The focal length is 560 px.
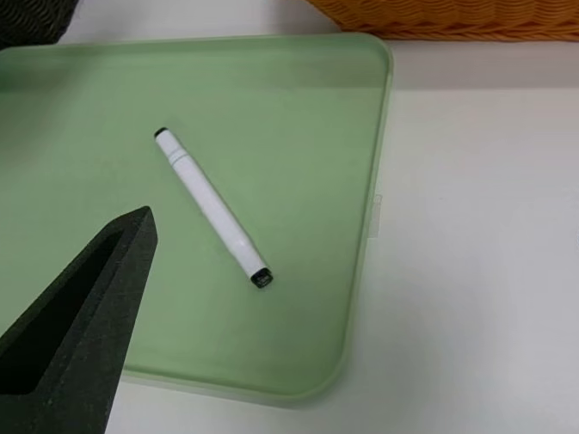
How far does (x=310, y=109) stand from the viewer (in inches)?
16.28

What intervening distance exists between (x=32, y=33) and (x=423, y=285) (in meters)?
0.411

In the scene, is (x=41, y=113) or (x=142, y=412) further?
(x=41, y=113)

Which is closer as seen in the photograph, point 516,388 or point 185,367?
point 516,388

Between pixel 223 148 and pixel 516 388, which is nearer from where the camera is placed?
pixel 516 388

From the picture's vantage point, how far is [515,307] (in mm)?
308

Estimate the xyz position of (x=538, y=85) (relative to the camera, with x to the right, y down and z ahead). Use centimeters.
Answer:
(16.7, -8.8, 37.1)

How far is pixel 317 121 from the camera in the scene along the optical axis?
1.334ft

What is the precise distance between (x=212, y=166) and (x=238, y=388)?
16.6 cm

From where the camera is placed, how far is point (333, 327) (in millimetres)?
333

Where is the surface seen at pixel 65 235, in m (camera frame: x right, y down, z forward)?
(-0.166, 0.015, 0.424)

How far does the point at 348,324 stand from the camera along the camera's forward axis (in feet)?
1.081

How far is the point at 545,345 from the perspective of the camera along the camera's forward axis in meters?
0.294

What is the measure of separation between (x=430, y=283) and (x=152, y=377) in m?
0.183

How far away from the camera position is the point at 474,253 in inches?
12.97

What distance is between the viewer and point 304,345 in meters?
0.333

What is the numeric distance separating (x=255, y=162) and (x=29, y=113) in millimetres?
226

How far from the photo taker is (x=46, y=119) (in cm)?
48.9

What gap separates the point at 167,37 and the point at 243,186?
0.591ft

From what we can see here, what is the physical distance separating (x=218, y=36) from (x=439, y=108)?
19.2cm

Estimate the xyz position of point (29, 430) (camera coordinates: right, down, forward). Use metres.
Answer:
(-0.031, 0.026, 0.067)

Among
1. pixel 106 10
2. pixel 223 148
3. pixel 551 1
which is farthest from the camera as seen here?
pixel 106 10

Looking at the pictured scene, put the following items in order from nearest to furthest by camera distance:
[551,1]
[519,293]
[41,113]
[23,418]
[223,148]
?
[23,418] → [519,293] → [551,1] → [223,148] → [41,113]
